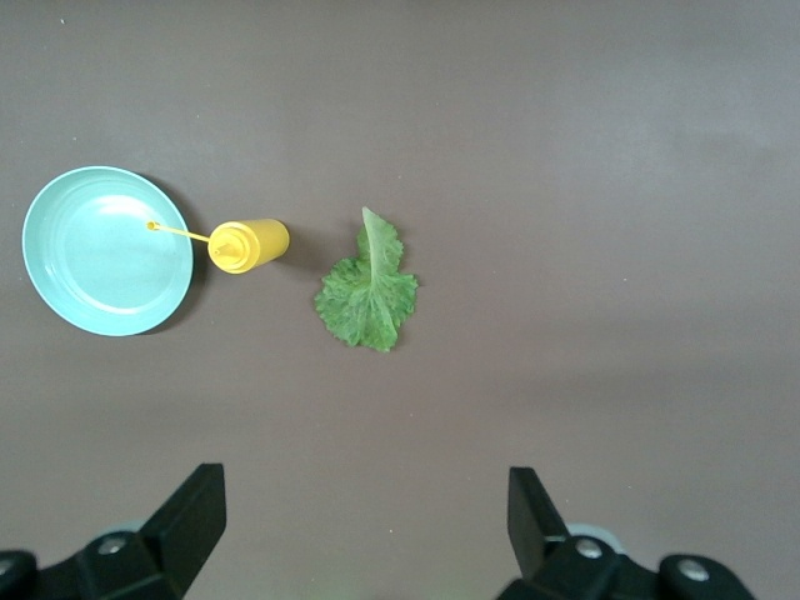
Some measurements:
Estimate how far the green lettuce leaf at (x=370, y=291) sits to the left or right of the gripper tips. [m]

0.024 m to the left

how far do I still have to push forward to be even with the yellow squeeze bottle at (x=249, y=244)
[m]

roughly 0.290 m

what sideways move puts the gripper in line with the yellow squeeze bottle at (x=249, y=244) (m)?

0.127 m to the left

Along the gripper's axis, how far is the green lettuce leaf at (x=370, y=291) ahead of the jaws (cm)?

roughly 42.0 cm

